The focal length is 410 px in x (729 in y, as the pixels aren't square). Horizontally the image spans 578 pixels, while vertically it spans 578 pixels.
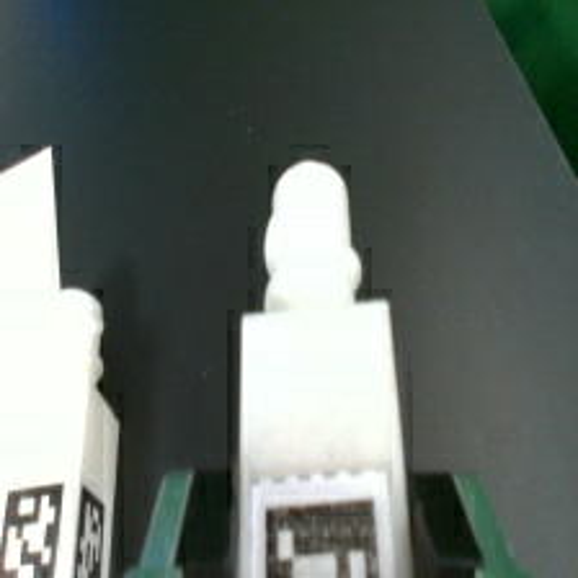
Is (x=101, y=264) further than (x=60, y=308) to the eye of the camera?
Yes

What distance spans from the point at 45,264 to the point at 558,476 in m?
0.234

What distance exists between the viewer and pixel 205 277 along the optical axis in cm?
19.3

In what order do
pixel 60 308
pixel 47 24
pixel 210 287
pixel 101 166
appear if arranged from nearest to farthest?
pixel 60 308 < pixel 210 287 < pixel 101 166 < pixel 47 24

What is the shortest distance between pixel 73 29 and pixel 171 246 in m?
0.116

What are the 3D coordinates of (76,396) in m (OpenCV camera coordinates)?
(-0.079, 0.023, 0.148)

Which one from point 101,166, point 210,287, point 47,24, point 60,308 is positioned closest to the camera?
point 60,308

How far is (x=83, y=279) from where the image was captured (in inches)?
7.72

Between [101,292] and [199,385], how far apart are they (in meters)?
0.057

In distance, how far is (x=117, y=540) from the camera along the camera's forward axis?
0.162 meters

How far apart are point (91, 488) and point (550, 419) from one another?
18.0 centimetres

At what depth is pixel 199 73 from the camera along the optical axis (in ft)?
0.755

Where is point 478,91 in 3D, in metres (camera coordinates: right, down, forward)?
(0.098, -0.057, 0.217)

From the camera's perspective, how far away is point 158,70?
0.762ft

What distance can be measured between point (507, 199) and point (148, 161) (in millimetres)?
180

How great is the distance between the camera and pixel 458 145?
0.207 metres

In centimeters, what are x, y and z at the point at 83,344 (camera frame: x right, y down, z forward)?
(-8.0, 1.3, 15.6)

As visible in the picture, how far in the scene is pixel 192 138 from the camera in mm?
217

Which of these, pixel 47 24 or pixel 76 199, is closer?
pixel 76 199

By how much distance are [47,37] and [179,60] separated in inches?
3.32

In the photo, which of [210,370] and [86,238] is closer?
[210,370]

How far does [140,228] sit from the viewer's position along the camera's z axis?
7.98 inches

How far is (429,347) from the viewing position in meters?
0.178
